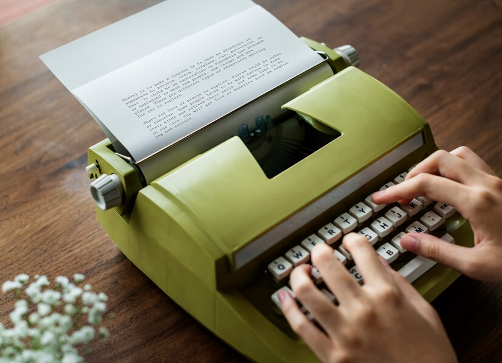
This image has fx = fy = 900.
### What does the typewriter located at (275, 202) measure across?
[a] 0.300m [b] 0.078m [c] 0.040m [d] 0.153m
[a] 0.300m

### Guess how far the white paper sheet located at (195, 80) is from the lens.
[a] 0.868m [b] 2.448m [c] 1.458m
[a] 0.868m

